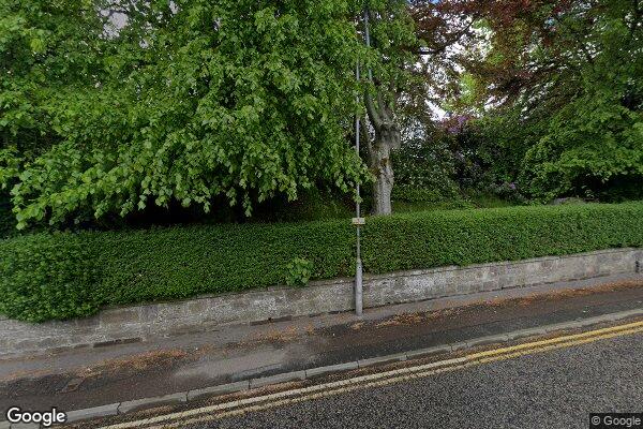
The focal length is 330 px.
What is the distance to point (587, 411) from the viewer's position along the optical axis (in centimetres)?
332

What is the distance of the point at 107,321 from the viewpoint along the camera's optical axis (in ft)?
17.7

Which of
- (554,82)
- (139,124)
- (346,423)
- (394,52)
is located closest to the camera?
(346,423)

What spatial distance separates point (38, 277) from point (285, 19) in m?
5.09

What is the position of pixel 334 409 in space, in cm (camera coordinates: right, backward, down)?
(15, -357, 212)

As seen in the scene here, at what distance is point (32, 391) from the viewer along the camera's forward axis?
167 inches

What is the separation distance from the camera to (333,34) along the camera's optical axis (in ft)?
15.1

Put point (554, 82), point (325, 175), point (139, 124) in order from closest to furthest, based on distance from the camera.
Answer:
point (139, 124) → point (325, 175) → point (554, 82)

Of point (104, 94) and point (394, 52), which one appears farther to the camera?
point (394, 52)

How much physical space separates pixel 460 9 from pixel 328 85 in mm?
6185

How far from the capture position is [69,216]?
5.87 meters

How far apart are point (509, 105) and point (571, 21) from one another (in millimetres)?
3395

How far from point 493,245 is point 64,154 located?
7.98 meters

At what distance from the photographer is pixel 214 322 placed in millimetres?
5805

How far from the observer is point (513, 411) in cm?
339

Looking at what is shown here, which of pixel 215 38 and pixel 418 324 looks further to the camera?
pixel 418 324

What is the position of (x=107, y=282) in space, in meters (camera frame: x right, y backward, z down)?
(-3.46, -5.29, 1.10)

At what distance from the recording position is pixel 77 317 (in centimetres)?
527

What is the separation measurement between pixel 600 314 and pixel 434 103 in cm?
757

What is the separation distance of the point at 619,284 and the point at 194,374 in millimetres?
8868

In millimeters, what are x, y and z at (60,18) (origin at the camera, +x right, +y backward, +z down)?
(-4195, -5258, -3144)

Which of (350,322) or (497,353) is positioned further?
(350,322)

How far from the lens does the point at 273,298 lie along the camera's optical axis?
19.9ft
